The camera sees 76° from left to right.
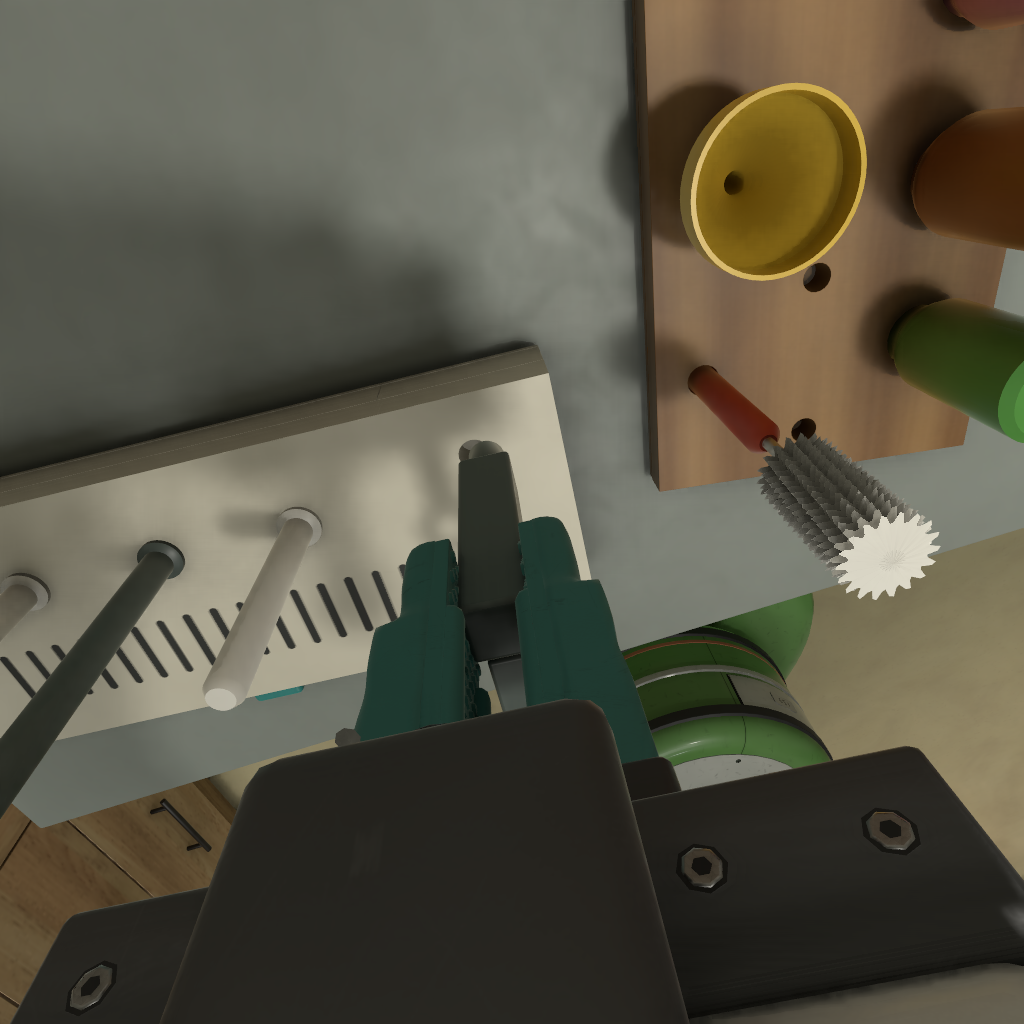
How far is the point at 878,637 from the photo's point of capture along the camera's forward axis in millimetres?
1453

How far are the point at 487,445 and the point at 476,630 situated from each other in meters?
0.086

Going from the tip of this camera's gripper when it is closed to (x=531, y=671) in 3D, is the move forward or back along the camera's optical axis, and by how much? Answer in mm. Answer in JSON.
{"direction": "back", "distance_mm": 51}

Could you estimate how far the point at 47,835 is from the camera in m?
1.072

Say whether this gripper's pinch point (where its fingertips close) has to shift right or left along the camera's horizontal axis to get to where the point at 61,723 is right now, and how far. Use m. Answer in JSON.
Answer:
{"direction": "left", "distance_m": 0.129}

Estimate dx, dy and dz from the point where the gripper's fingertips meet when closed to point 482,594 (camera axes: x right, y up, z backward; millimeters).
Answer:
(-3, -2, 18)

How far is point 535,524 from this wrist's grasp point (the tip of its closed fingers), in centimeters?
2.0

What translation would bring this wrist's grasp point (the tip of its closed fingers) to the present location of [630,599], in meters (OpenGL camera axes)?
(0.067, -0.031, -0.193)

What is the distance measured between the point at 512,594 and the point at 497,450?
8.3cm

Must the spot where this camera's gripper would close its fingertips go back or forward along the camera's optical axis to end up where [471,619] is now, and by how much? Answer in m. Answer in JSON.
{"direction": "back", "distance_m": 0.020}

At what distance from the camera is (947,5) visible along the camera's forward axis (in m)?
0.216

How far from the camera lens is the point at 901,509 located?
15.5 centimetres

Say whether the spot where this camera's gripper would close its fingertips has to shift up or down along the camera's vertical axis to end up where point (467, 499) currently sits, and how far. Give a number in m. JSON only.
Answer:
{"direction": "up", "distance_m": 0.019}

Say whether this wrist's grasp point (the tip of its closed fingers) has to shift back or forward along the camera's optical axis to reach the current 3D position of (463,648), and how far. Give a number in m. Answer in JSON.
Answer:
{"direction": "back", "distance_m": 0.039}

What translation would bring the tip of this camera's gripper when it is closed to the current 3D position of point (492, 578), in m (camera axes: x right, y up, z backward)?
(-0.001, 0.001, 0.014)

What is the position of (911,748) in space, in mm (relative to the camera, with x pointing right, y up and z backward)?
(42, -25, -68)

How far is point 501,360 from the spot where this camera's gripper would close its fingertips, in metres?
0.137

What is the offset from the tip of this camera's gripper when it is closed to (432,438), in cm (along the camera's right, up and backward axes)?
(-2.7, 4.4, -9.4)

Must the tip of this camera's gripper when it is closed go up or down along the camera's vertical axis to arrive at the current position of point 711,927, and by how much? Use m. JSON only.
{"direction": "down", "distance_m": 0.020}
